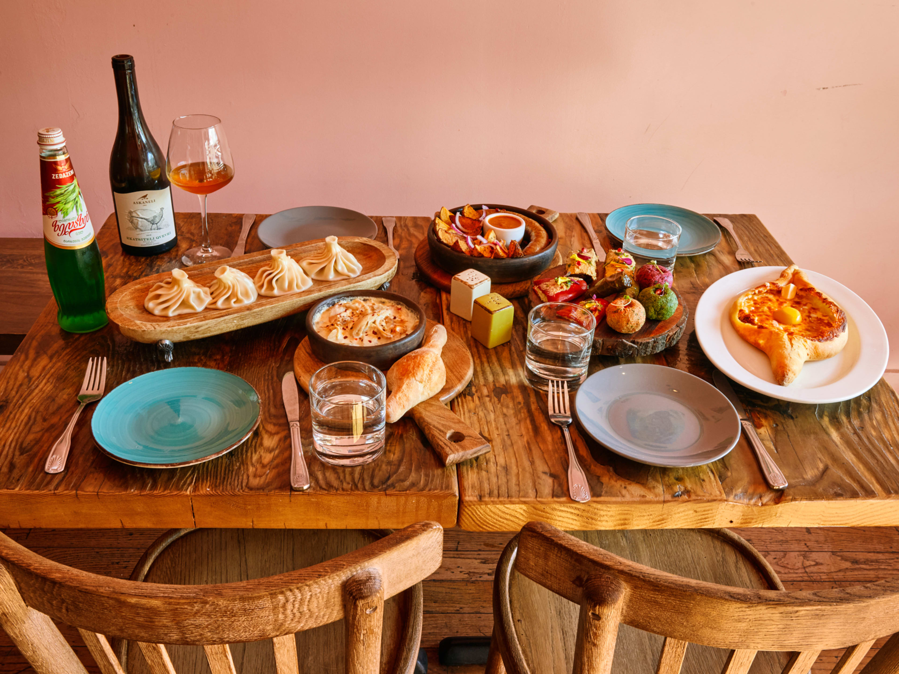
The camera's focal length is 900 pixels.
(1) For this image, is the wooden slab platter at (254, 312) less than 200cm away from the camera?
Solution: Yep
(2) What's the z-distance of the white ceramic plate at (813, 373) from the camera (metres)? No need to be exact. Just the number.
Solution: 1.08
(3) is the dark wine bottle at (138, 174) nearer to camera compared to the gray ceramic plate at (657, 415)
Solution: Nope
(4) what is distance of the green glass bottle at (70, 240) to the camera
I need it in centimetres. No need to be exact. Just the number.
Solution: 105
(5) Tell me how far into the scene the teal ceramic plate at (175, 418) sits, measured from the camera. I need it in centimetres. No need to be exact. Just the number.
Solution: 97
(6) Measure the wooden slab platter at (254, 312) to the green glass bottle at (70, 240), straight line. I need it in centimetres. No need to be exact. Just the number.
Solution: 23
